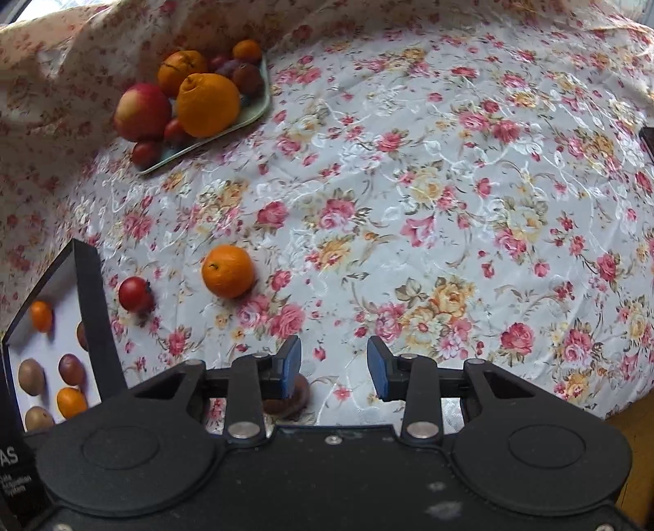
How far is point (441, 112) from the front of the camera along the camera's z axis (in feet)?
0.774

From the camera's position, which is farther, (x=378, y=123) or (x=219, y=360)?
(x=378, y=123)

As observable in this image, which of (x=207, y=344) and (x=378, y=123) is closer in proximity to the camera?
(x=207, y=344)

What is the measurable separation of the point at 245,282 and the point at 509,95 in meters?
0.296

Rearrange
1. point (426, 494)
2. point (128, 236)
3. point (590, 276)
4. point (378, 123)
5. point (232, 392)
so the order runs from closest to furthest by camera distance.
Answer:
point (426, 494) < point (232, 392) < point (590, 276) < point (378, 123) < point (128, 236)

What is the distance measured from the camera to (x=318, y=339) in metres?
0.209

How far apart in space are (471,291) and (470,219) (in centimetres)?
5.4

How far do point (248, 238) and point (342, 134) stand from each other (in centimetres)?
12.1

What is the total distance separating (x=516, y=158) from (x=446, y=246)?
105 millimetres

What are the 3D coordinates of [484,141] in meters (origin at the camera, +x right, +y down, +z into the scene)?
(0.125, -0.107, 0.219)

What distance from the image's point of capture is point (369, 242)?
0.718 ft

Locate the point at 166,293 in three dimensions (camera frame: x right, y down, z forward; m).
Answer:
(-0.153, 0.023, 0.246)

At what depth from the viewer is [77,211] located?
0.324 metres

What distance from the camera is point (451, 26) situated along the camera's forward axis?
0.882 feet

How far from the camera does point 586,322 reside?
0.551ft

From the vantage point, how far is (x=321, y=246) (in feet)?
0.740

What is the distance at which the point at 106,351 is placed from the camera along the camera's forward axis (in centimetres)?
22.8

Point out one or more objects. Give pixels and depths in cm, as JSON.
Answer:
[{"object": "plate", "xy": [245, 119], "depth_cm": 27.8}]
